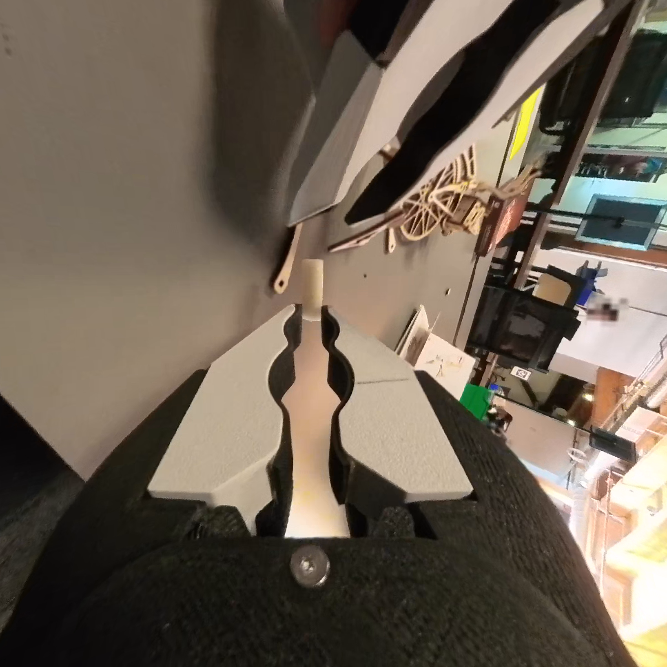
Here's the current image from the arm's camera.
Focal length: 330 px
**Question:** Point x=465, y=254 nearer to the lens than point x=193, y=60? (Y/N)
**Answer:** N

**Question:** Point x=572, y=573 nearer to the lens than point x=454, y=290? (Y/N)
**Answer:** Y

**Question:** Point x=67, y=28 nearer to the lens than point x=547, y=235? (Y/N)
**Answer:** Y

**Question:** How far does point x=280, y=443 lie from the point of view of this shot?
**Answer:** 2.9 in

**Question:** Find the distance between point x=280, y=443 and point x=572, y=573.
**Answer:** 2.2 in

**Question:** What is the true 3D distance from point x=67, y=28 to point x=193, y=60?
**Answer:** 1.3 in

**Question:** Compute the norm of the vector from point x=547, y=235 to point x=465, y=254.
**Answer:** 197.9 in

